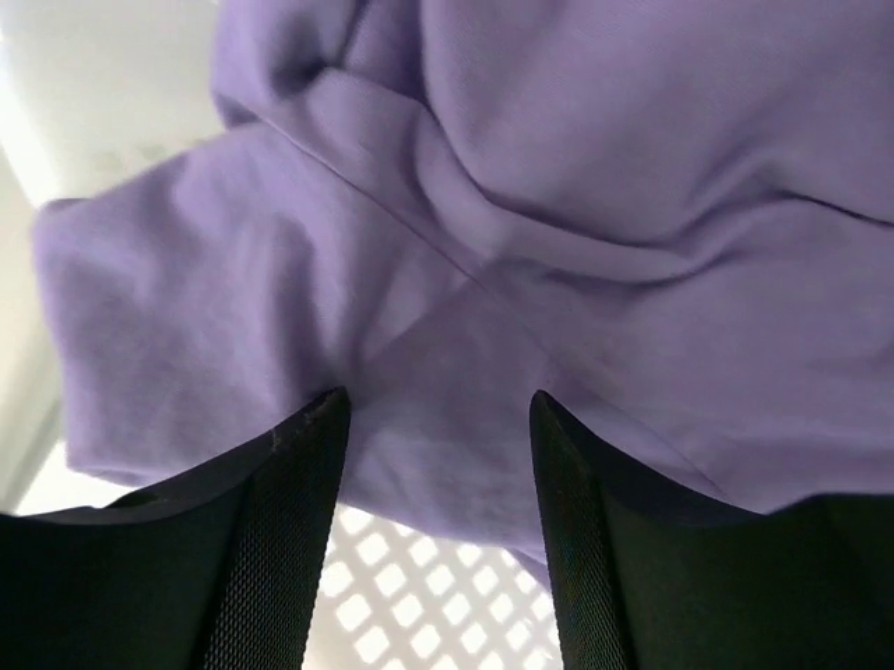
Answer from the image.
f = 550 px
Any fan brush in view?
No

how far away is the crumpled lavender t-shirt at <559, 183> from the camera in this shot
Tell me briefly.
4.8 inches, roughly.

